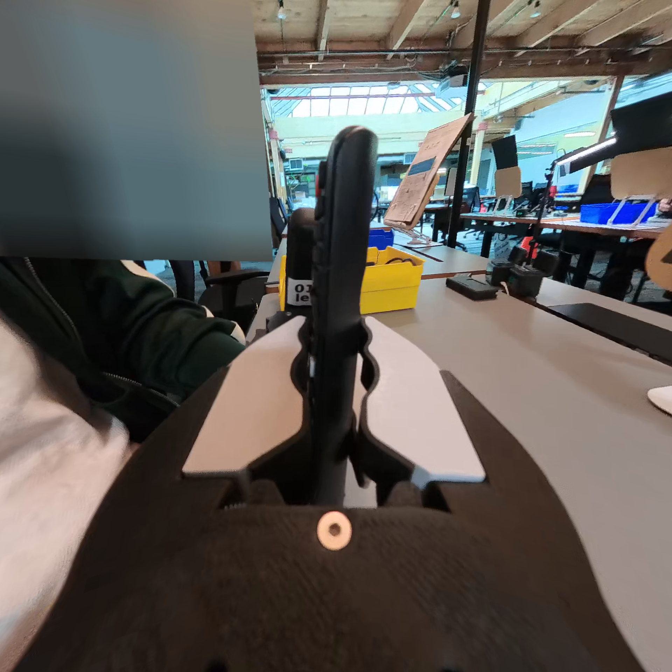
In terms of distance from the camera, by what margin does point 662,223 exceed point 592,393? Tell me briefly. About 1.227 meters.
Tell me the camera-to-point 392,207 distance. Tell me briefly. Approximately 1.382 meters.
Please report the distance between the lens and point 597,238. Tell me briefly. Around 1.696 meters.
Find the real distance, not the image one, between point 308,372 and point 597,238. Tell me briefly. It's about 2.322 meters.
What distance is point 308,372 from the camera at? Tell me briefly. About 0.110 meters.
